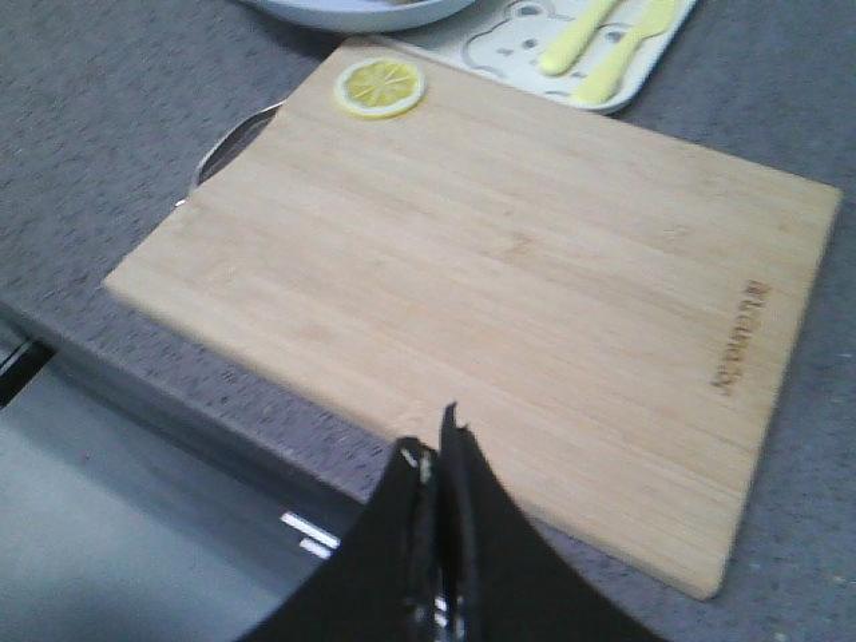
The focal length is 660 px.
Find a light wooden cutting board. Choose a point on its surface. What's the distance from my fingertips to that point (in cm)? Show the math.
Where the fingertips would meet: pixel (440, 486), depth ~ 11.7 cm
Light wooden cutting board: pixel (593, 280), depth ~ 34.0 cm
Forward = object depth - fingertip depth = 34.0 - 11.7 = 22.3 cm
Right of the fingertips ~ 8.4 cm
Down from the fingertips ~ -4.5 cm
Total distance = sqrt(forward**2 + right**2 + down**2) = sqrt(22.3**2 + 8.4**2 + (-4.5)**2) = 24.3 cm
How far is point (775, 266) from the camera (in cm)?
34.1
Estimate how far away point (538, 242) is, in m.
0.356
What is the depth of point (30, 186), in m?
0.414
